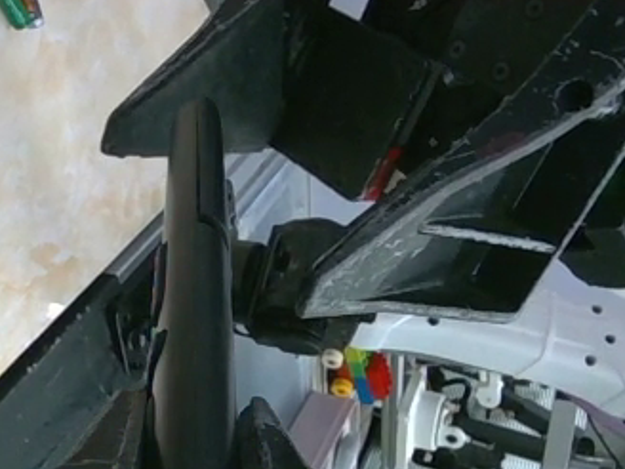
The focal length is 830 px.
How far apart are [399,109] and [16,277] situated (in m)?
0.262

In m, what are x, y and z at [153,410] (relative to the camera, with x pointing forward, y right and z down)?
(0.119, -0.024, 0.026)

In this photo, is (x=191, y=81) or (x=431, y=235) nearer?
(x=431, y=235)

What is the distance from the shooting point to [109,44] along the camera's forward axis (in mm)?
504

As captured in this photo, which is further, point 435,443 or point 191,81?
point 435,443

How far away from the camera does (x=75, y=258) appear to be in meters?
0.492

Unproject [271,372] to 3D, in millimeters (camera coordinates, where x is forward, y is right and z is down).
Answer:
(877, -46, 148)

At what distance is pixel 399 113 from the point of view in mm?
264

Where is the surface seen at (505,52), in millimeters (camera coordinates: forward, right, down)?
(243, 52, -50)

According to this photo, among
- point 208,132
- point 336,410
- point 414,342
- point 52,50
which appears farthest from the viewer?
point 336,410

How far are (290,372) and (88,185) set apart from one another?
502 millimetres

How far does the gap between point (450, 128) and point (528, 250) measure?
0.053 meters

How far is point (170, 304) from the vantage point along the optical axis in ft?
0.456

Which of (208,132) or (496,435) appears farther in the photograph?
(496,435)

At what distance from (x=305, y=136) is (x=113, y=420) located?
0.171 meters

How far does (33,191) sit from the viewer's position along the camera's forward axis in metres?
0.443

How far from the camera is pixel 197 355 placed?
12.6 cm

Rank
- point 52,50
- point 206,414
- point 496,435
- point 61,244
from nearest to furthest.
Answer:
point 206,414 < point 52,50 < point 61,244 < point 496,435

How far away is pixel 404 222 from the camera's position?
19.8 cm

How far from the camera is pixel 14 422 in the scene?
1.458 ft

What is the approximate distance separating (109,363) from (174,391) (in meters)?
0.443

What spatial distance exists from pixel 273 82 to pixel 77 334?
0.288m

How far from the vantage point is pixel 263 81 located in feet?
0.868
